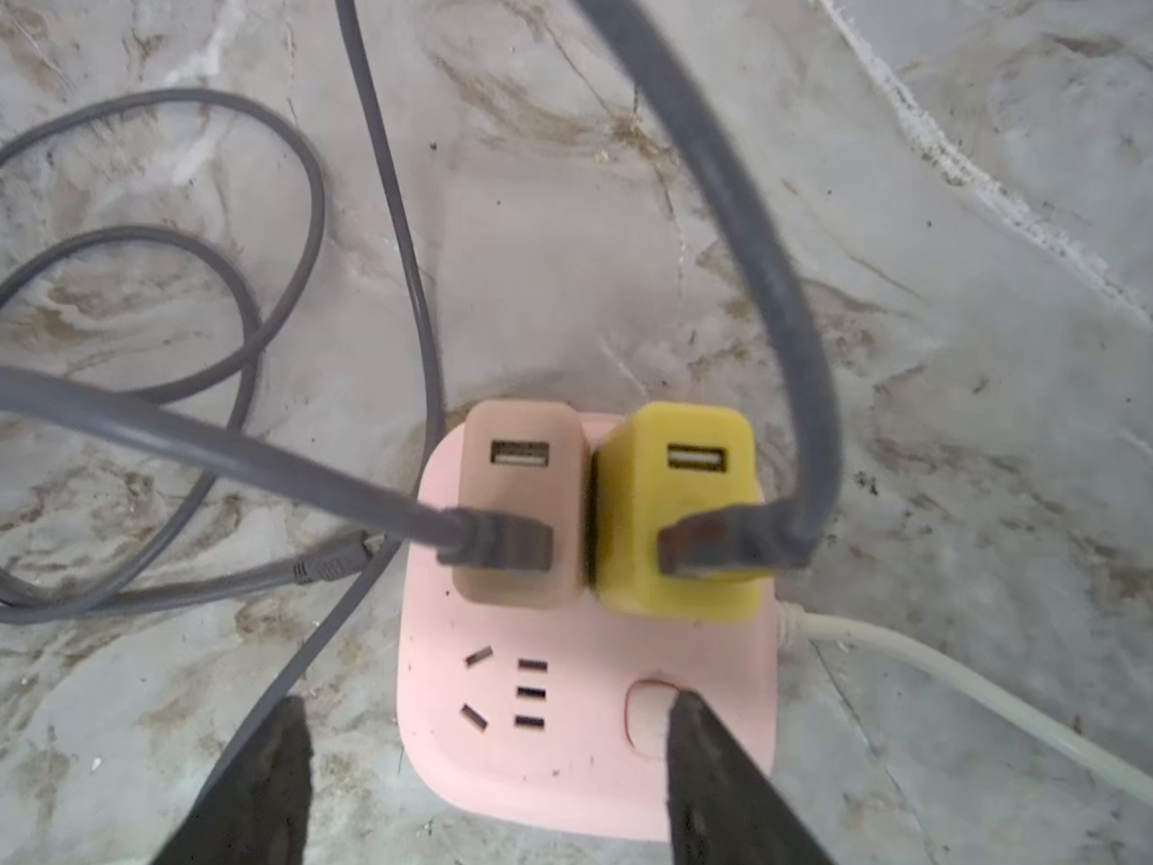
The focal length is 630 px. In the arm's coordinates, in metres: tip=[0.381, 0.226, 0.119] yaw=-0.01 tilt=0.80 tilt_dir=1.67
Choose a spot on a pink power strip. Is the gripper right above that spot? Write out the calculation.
Pink power strip: pixel (531, 693)
Where the gripper would land: (524, 676)
Offset right in the picture ~ 0.001 m
Offset up in the picture ~ -0.004 m
Picture right, in the arm's axes = (cos(yaw), sin(yaw)) = (cos(-0.01), sin(-0.01)) = (1.000, -0.010)
Picture up, in the arm's axes = (-sin(yaw), cos(yaw)) = (0.010, 1.000)
Move = offset right * picture right + offset up * picture up = 0.001 * (1.000, -0.010) + (-0.004) * (0.010, 1.000) = (0.001, -0.004) m
New position = tip + move = (0.381, 0.226) + (0.001, -0.004) = (0.382, 0.222) m
Length of the move = sqrt(0.001**2 + (-0.004)**2) = 0.004 m
Lined up (within 0.02 m)? 0.004 < 0.02, so yes
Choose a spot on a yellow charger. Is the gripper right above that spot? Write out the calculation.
Yellow charger: pixel (675, 463)
Where the gripper would land: (524, 676)
Offset right in the picture ~ 0.034 m
Offset up in the picture ~ 0.042 m
Picture right, in the arm's axes = (cos(yaw), sin(yaw)) = (cos(-0.01), sin(-0.01)) = (1.000, -0.010)
Picture up, in the arm's axes = (-sin(yaw), cos(yaw)) = (0.010, 1.000)
Move = offset right * picture right + offset up * picture up = 0.034 * (1.000, -0.010) + 0.042 * (0.010, 1.000) = (0.034, 0.042) m
New position = tip + move = (0.381, 0.226) + (0.034, 0.042) = (0.415, 0.268) m
Length of the move = sqrt(0.034**2 + 0.042**2) = 0.054 m
Lined up (within 0.02 m)? 0.054 >= 0.02, so no
